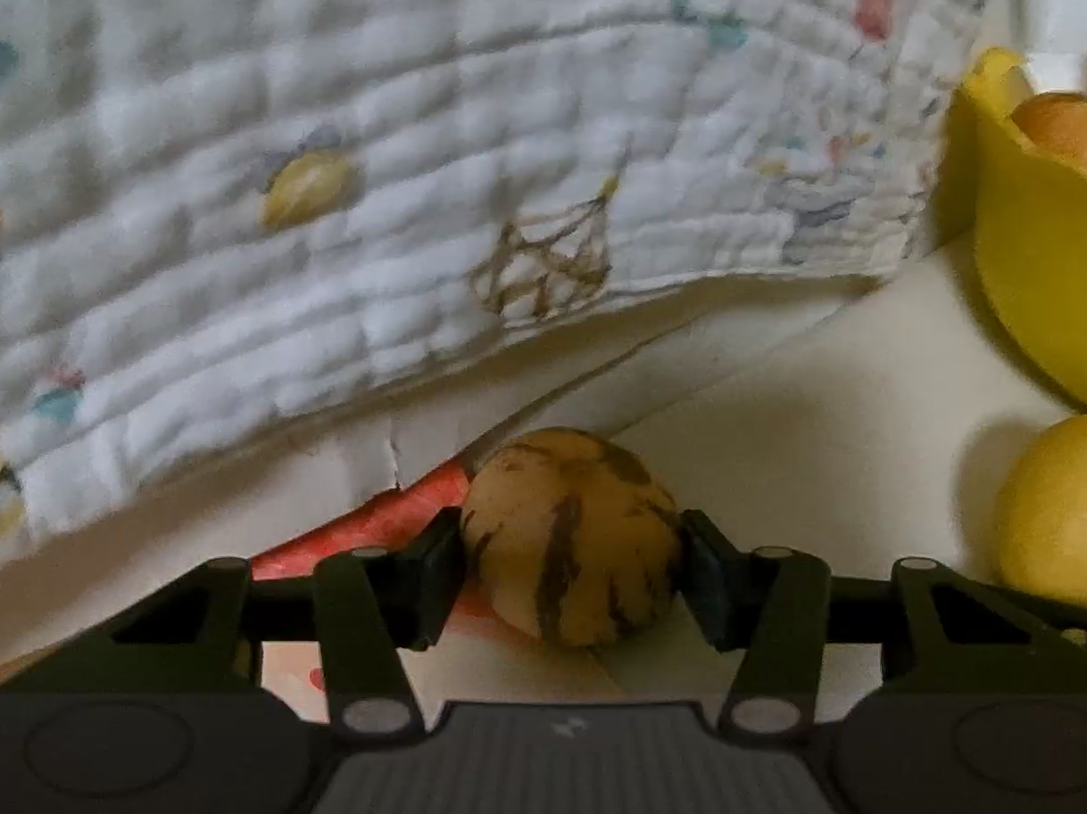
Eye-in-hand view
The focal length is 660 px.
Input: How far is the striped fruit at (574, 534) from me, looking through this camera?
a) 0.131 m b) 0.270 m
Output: a
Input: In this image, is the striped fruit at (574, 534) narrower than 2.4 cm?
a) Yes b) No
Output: b
